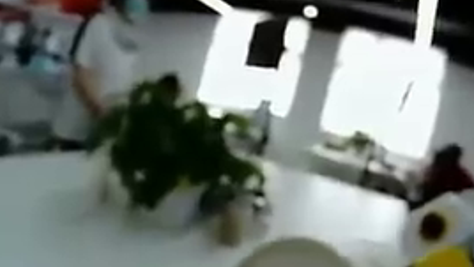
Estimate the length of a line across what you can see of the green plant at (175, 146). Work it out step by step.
True size: about 30.5 cm
Endpoints: (112, 166), (246, 124)
Size in the image = sqrt((246 - 112)^2 + (166 - 124)^2) = 140 px
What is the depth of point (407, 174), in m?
3.27
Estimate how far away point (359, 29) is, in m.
5.03
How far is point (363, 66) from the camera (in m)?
5.03
